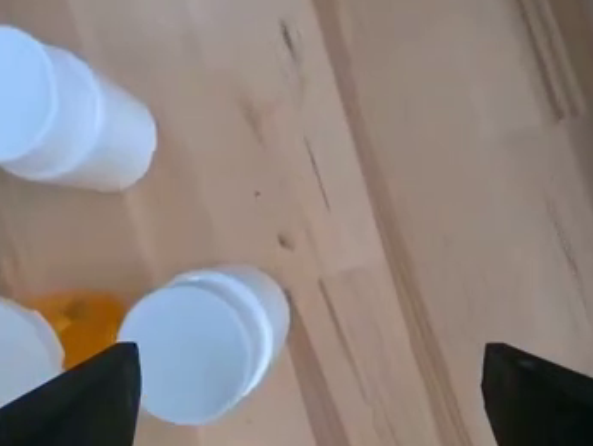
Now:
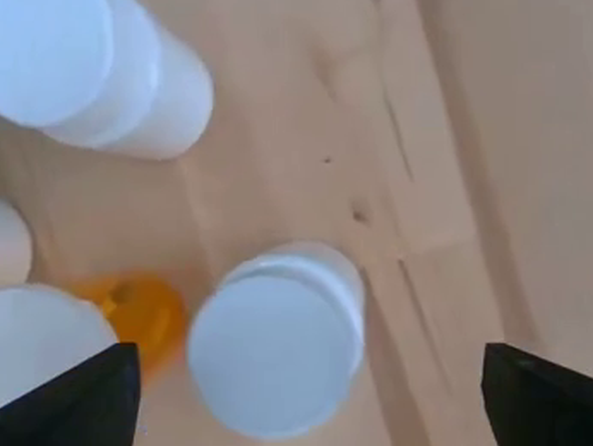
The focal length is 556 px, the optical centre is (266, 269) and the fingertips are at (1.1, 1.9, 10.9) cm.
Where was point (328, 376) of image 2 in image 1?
[235, 372]
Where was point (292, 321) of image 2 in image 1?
[204, 325]
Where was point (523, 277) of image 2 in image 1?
[425, 293]
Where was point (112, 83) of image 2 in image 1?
[58, 126]
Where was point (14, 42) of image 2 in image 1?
out of view
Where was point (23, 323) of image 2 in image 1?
out of view
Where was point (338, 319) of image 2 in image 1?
[243, 324]
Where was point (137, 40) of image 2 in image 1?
[80, 91]
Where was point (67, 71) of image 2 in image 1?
[21, 118]
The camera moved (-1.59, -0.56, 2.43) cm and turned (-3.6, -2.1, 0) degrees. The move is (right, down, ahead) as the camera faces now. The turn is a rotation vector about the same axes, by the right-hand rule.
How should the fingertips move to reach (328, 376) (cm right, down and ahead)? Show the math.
Match in image 1: (235, 372)
Lens distortion: small
Corrected for the turn = (235, 372) rotated by (3.6, 2.1, 0) degrees = (256, 336)
Parallax in x = 256 - 328 = -72 px
Pixels from centre = 256 - 266 = -10 px
Depth = (focal length · move right - pixels from centre · move ahead) / parallax = (556 · (-1.59) - (-10) · 2.43) / (-72) = (-884.04 - (-24.3)) / (-72) = -859.74 / (-72) = 11.9 cm
Right of the camera = (x - centre x) · depth / focal length = (328 - 266) · 11.9 / 556 = 1.3 cm
Down from the camera = (y - centre y) · depth / focal length = (376 - 269) · 11.9 / 556 = 2.3 cm
Offset = (right, down, depth) - fingertips = (1.3, 2.3, 11.9) - (1.1, 1.9, 10.9) = (0.2, 0.4, 1.0) cm
Would the fingertips close on that exact spot? maybe
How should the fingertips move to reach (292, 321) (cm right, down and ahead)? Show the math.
Match in image 1: (204, 325)
Lens distortion: small
Corrected for the turn = (204, 325) rotated by (3.6, 2.1, 0) degrees = (225, 290)
Parallax in x = 225 - 292 = -67 px
Pixels from centre = 225 - 266 = -41 px
Depth = (focal length · move right - pixels from centre · move ahead) / parallax = (556 · (-1.59) - (-41) · 2.43) / (-67) = (-884.04 - (-99.63)) / (-67) = -784.41 / (-67) = 11.7 cm
Right of the camera = (x - centre x) · depth / focal length = (292 - 266) · 11.7 / 556 = 0.5 cm
Down from the camera = (y - centre y) · depth / focal length = (321 - 269) · 11.7 / 556 = 1.1 cm
Offset = (right, down, depth) - fingertips = (0.5, 1.1, 11.7) - (1.1, 1.9, 10.9) = (-0.6, -0.8, 0.8) cm
Would the fingertips close on that exact spot? maybe
